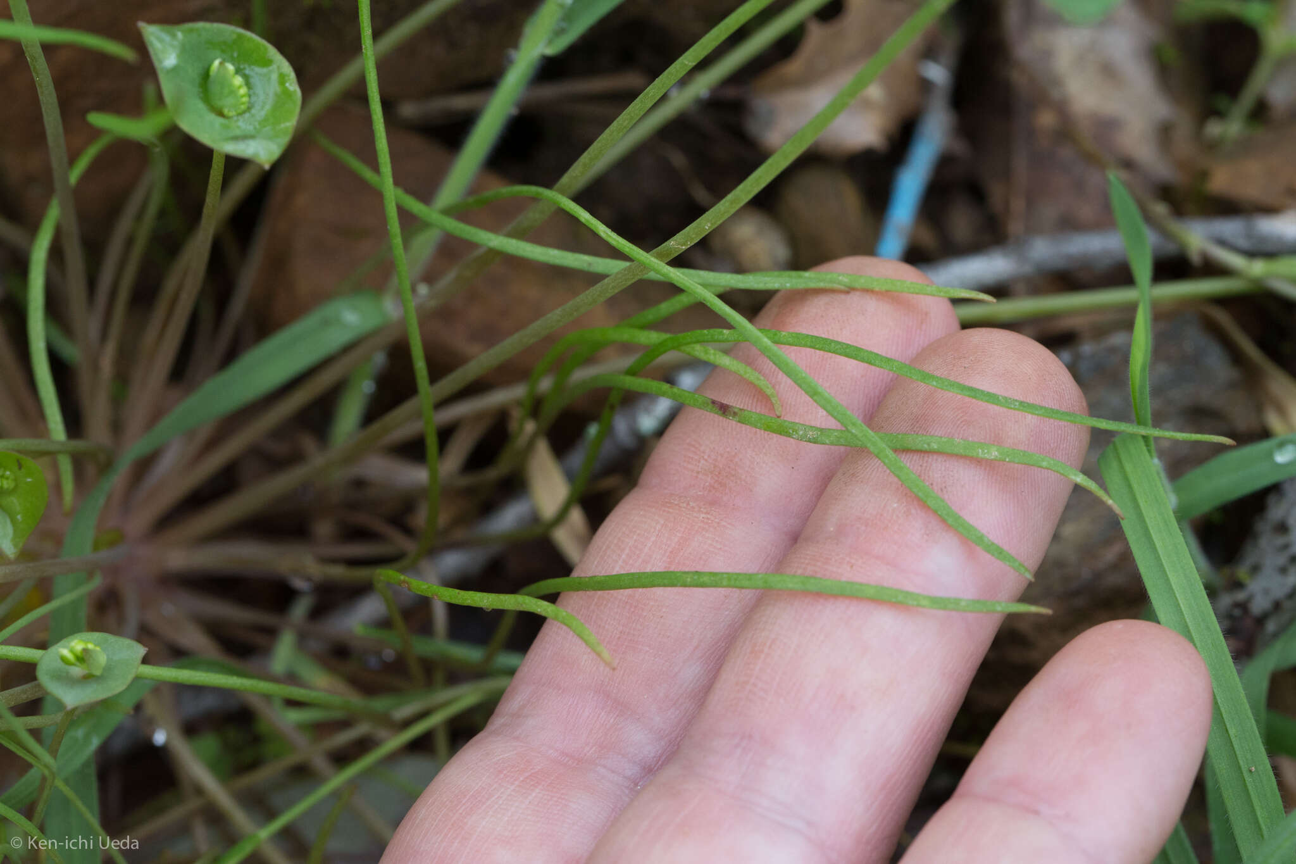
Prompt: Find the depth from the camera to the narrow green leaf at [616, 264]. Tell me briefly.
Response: That's 0.145 m.

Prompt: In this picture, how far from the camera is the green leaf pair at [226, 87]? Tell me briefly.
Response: I'd say 0.117 m.

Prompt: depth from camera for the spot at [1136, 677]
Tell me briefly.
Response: 0.124 m.

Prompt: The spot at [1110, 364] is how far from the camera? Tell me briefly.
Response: Roughly 0.194 m.

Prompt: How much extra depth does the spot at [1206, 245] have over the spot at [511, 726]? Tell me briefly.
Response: That's about 0.047 m.

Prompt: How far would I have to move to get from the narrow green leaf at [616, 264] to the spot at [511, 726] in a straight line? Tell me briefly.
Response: About 0.054 m, straight-line.

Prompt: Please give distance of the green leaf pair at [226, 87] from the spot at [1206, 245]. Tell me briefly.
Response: My estimate is 0.145 m.

